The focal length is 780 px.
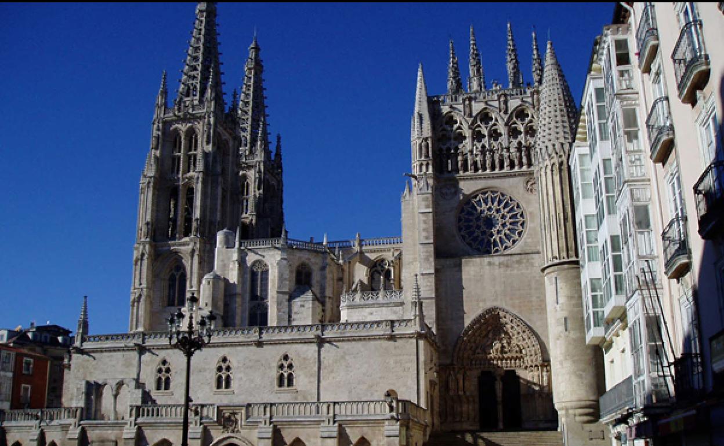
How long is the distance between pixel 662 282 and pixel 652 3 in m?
6.63

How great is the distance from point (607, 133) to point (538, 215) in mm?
16188

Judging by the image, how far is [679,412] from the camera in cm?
1653

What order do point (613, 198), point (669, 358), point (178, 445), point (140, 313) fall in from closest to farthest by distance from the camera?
point (669, 358)
point (613, 198)
point (178, 445)
point (140, 313)

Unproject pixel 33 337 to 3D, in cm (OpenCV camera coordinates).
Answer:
(-2564, 898, 6050)

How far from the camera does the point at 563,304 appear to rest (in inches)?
1284

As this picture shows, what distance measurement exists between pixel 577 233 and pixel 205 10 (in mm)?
41874

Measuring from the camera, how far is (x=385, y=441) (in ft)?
96.8

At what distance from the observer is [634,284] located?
64.4 feet

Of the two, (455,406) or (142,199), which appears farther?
(142,199)

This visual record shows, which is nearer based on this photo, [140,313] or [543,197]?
[543,197]

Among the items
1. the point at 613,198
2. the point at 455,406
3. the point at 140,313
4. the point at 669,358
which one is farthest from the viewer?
the point at 140,313

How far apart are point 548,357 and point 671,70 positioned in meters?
22.5

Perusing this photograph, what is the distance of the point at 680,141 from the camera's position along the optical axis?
1653 cm

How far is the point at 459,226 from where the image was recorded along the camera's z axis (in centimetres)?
4106

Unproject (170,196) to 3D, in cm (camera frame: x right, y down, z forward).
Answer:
(-1389, -196, 5634)

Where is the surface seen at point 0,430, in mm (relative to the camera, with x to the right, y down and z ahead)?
(-16950, 9719, 36344)

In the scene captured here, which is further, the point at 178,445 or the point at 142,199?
the point at 142,199

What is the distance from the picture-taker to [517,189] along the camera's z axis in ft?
134

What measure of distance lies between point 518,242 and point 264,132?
124 ft

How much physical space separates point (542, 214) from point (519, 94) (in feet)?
29.2

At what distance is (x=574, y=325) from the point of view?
32.2 m

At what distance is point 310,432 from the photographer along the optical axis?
3080cm
